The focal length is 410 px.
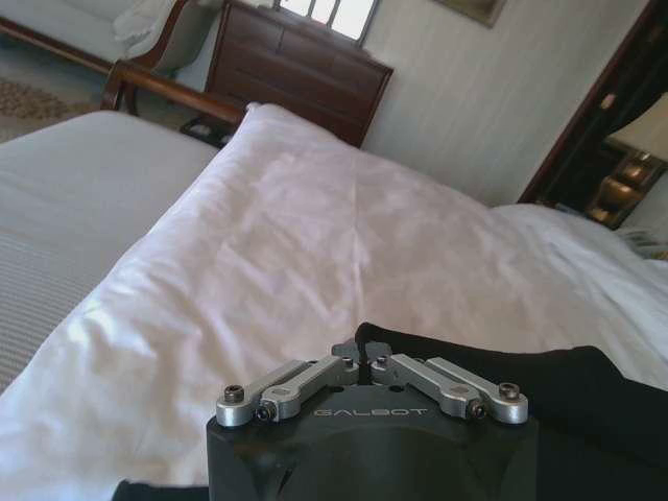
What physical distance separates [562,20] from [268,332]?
3512 millimetres

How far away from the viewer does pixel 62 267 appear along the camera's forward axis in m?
0.684

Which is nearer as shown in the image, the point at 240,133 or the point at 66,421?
the point at 66,421

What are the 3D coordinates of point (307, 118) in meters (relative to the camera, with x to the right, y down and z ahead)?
(-0.194, -0.949, 2.832)

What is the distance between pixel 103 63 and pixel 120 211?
2.085 metres

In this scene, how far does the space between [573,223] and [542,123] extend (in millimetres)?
2084

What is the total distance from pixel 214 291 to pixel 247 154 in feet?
1.838

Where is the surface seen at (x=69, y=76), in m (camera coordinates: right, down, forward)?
(-1.742, -1.175, 2.670)

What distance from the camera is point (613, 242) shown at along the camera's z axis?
5.063ft

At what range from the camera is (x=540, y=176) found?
11.081 ft

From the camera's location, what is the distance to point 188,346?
418 mm

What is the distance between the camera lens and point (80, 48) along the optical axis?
239.4 cm

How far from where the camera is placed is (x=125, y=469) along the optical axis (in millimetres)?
295

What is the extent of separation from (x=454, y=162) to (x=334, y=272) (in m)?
3.090

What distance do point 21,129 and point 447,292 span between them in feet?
6.888

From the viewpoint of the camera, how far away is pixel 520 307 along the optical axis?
823 mm

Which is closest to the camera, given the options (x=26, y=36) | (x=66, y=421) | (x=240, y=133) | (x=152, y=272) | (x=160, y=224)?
(x=66, y=421)

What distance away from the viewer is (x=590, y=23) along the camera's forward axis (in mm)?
2964

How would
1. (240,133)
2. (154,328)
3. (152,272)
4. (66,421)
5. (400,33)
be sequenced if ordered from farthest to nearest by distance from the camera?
(400,33)
(240,133)
(152,272)
(154,328)
(66,421)

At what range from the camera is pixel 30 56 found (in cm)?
270.1

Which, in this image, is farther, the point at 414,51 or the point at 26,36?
the point at 414,51

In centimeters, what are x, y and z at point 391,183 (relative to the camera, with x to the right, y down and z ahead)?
(16.5, -21.4, 120.6)

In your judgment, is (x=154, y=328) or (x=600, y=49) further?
(x=600, y=49)
